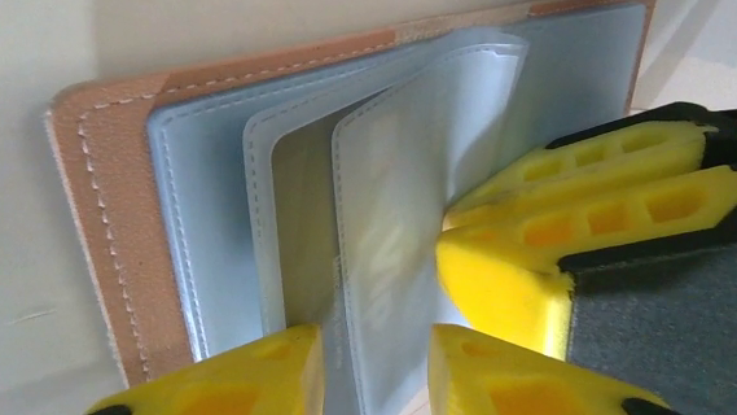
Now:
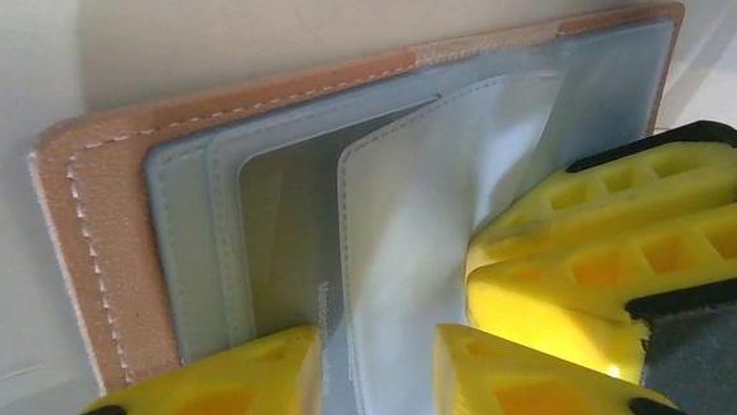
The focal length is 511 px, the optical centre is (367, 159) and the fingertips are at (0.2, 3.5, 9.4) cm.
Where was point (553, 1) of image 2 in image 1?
out of view
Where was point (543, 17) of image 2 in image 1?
out of view
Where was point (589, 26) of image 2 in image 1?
[561, 8]
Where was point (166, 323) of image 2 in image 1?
[167, 273]
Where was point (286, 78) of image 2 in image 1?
[274, 51]
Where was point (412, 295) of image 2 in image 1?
[398, 263]
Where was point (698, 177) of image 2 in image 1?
[658, 151]
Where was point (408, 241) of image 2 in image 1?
[393, 210]
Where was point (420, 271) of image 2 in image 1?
[404, 240]
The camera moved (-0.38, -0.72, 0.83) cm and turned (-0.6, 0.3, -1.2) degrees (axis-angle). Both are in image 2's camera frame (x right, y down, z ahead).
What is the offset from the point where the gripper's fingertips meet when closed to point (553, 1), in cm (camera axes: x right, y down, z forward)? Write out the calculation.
Same point in image 1: out of view, so can't triangulate
Depth ≈ 11.0 cm
Right of the camera = (x - centre x) × depth / focal length = (553 - 367) × 11.0 / 511 = 4.0 cm
Down from the camera = (y - centre y) × depth / focal length = (1 - 159) × 11.0 / 511 = -3.4 cm
From the fingertips = (right, down, depth) - fingertips = (4.0, -3.4, 11.0) - (0.2, 3.5, 9.4) = (3.8, -6.9, 1.6) cm
Is that point where the fingertips would close? no
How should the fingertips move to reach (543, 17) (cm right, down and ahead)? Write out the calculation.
Same point in image 1: out of view, so can't triangulate
Depth ≈ 11.0 cm
Right of the camera = (x - centre x) × depth / focal length = (543 - 367) × 11.0 / 511 = 3.8 cm
Down from the camera = (y - centre y) × depth / focal length = (17 - 159) × 11.0 / 511 = -3.1 cm
From the fingertips = (right, down, depth) - fingertips = (3.8, -3.1, 11.0) - (0.2, 3.5, 9.4) = (3.6, -6.6, 1.6) cm
Is that point where the fingertips would close? no
